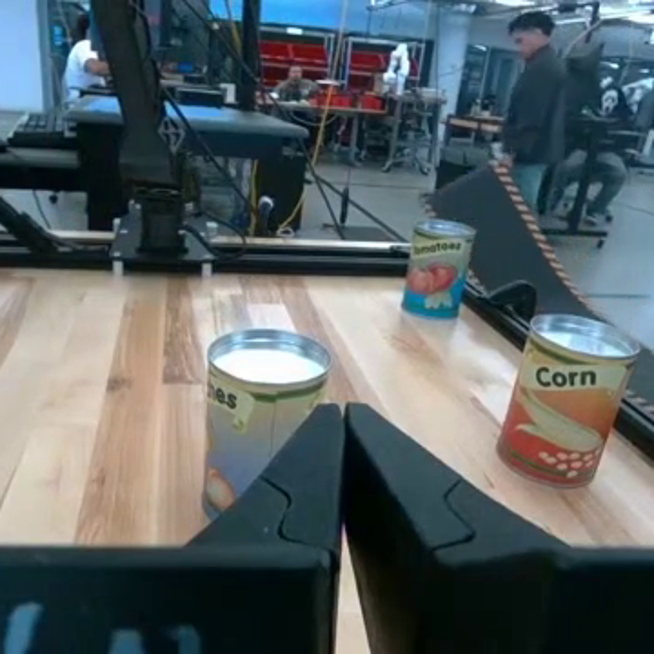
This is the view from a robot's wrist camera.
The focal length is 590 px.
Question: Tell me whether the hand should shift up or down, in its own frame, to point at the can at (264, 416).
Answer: Move the gripper down.

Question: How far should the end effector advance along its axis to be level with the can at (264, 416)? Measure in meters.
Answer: 0.168 m more.

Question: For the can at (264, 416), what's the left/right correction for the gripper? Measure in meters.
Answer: About 0.022 m left, I think.

